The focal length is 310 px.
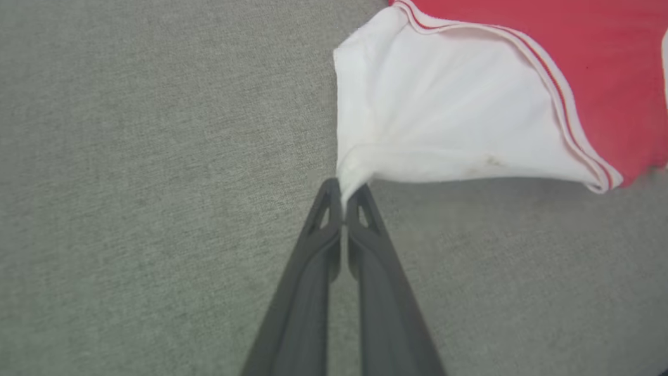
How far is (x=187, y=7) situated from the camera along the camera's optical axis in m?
0.21

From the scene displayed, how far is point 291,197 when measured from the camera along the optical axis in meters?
0.16

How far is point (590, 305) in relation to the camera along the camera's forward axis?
15.0cm

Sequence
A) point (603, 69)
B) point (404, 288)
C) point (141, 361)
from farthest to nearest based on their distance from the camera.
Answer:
point (603, 69) > point (141, 361) > point (404, 288)

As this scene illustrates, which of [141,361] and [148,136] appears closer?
[141,361]

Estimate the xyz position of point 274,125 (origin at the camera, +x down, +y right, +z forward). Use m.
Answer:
(-0.035, -0.033, 0.173)

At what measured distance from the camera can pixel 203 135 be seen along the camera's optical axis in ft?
0.56

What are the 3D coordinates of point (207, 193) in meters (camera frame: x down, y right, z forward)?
(0.002, -0.063, 0.160)

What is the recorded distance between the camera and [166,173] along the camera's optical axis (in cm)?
16.4

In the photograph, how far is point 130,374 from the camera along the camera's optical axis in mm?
137

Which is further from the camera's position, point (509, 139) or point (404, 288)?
point (509, 139)

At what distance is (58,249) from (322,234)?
0.15m

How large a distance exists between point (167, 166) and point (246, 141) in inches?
1.64

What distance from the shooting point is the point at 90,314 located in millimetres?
144

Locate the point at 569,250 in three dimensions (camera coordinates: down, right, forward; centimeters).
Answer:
(3.4, 12.6, 15.7)

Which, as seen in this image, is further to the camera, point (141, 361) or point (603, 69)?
point (603, 69)

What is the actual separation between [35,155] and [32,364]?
0.10 meters

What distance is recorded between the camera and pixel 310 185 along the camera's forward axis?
0.16m

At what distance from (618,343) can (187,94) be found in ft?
0.88

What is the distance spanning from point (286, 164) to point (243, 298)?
2.64 inches

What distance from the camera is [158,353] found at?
14.0 centimetres

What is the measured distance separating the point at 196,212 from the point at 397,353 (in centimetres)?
12.9

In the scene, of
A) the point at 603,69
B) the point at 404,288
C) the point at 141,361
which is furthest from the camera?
the point at 603,69
